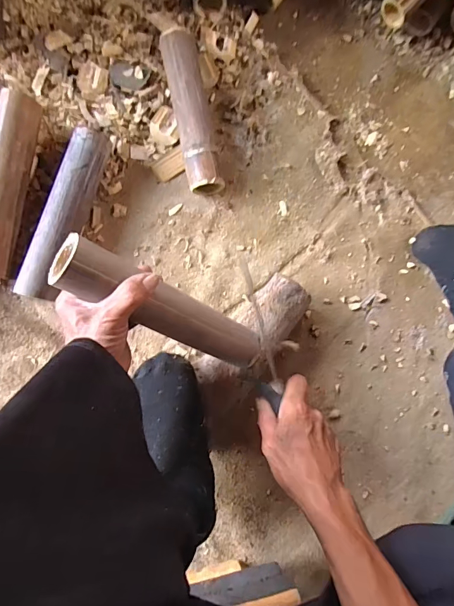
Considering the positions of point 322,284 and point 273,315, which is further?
point 322,284

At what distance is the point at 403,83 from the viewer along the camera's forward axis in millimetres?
686

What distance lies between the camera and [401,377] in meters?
0.599

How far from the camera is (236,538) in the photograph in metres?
0.541

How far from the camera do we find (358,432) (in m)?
0.584

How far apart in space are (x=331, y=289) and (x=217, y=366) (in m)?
0.234

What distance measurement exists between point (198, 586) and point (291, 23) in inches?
36.40

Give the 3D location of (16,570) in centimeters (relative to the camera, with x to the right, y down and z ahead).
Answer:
(-7.3, 9.3, 13.1)

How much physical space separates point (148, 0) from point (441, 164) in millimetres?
595

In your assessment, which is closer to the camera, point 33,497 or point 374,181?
point 33,497

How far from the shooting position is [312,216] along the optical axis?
630mm

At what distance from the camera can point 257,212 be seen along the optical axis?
624 mm

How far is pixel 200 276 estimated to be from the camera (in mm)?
604

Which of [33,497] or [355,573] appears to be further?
[355,573]

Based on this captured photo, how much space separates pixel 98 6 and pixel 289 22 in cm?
34.0

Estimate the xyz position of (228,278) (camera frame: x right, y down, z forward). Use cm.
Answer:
(0.3, -3.9, 60.6)

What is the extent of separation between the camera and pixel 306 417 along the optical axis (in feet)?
1.414

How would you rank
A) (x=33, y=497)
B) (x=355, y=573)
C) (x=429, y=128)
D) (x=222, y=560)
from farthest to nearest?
(x=429, y=128), (x=222, y=560), (x=355, y=573), (x=33, y=497)

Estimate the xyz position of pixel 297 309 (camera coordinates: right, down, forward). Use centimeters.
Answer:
(10.4, 1.0, 55.1)

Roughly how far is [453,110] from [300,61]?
295mm

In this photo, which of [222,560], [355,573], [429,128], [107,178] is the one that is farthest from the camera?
[429,128]

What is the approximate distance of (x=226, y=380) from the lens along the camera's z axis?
0.517 meters

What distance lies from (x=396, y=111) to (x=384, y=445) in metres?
0.577
